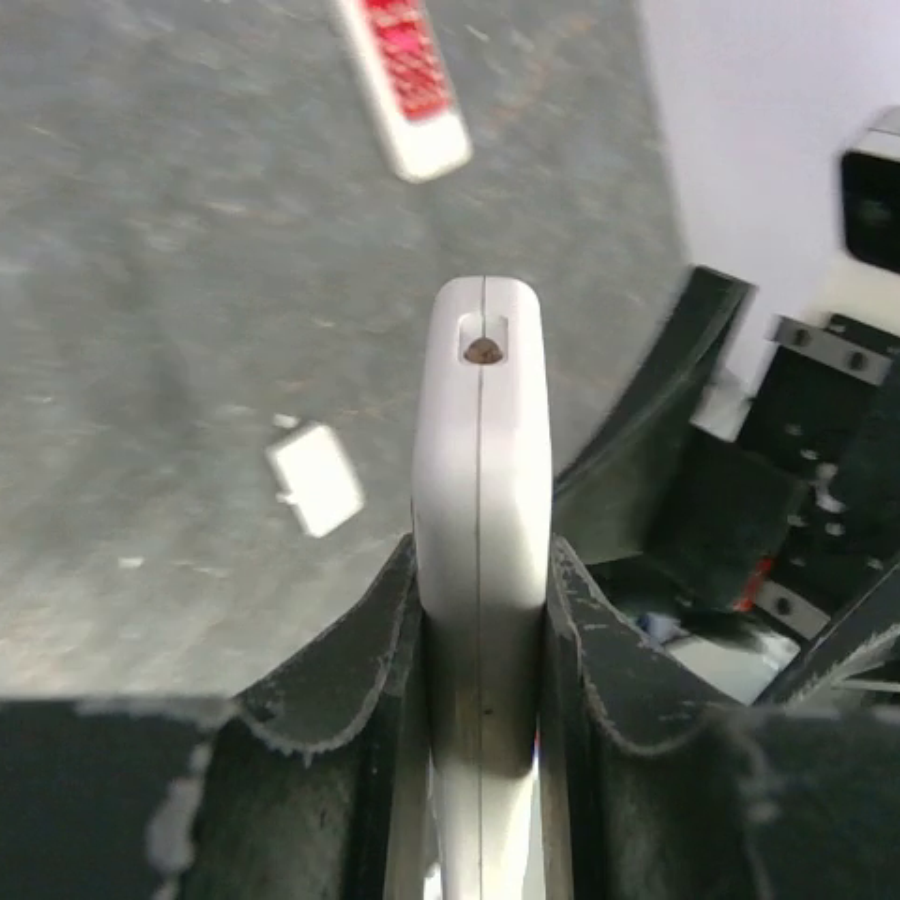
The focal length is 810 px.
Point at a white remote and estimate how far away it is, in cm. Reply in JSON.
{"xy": [482, 449], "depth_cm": 9.7}
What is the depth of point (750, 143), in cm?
72.0
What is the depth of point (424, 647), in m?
0.10
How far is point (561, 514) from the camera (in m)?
0.23
